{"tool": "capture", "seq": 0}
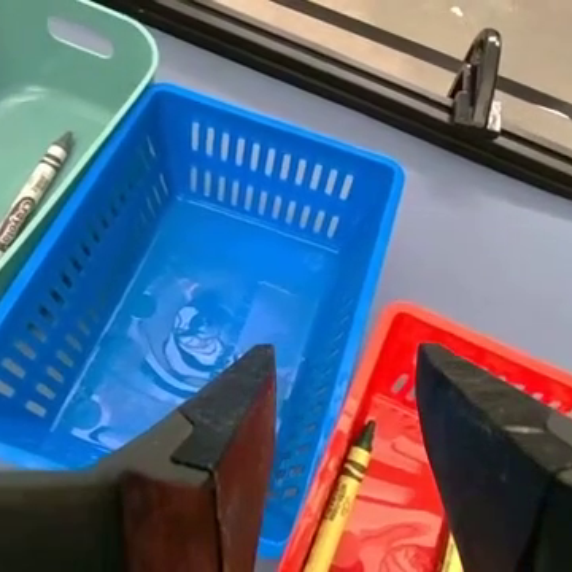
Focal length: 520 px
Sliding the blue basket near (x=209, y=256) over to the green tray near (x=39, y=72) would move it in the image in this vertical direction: up.
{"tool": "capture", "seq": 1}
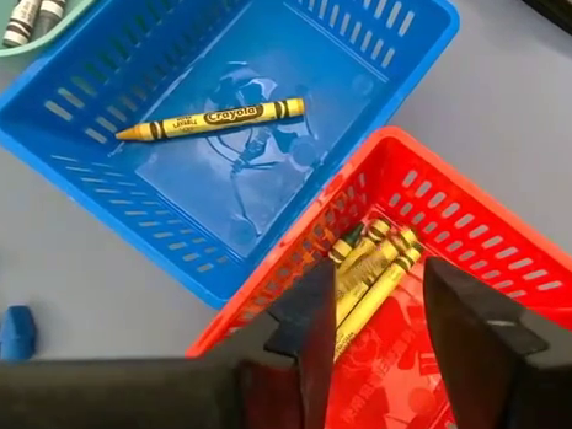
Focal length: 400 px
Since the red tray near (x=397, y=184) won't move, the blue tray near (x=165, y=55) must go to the right in the image to meet it.
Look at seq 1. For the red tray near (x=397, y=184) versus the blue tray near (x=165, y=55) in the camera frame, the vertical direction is down.
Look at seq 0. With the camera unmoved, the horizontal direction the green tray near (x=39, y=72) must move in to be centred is right.
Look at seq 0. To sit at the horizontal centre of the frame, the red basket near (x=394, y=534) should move left.
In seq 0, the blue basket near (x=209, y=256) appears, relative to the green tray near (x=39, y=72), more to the right.
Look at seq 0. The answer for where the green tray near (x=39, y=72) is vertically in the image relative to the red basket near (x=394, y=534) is up.
